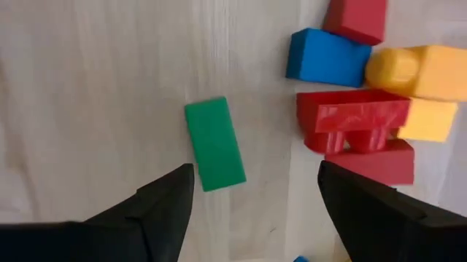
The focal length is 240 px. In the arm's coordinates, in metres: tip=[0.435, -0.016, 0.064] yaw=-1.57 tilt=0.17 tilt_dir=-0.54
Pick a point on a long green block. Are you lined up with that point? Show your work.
Long green block: at (214, 142)
Spot straight below the gripper: (240, 138)
Offset right in the image: about -0.019 m
Offset up in the image: about 0.002 m
Image right, in the arm's axes = (cos(yaw), sin(yaw)) = (cos(-1.57), sin(-1.57)) = (0.001, -1.000)
Image up, in the arm's axes = (-sin(yaw), cos(yaw)) = (1.000, 0.001)
Move = offset right * image right + offset up * image up = -0.019 * (0.001, -1.000) + 0.002 * (1.000, 0.001) = (0.002, 0.019) m
Goal = tip + move = (0.435, -0.016) + (0.002, 0.019) = (0.437, 0.003) m
Length of the move = sqrt(0.002^2 + 0.019^2) = 0.019 m
Lined up (within 0.02 m)? 0.019 < 0.02, so yes
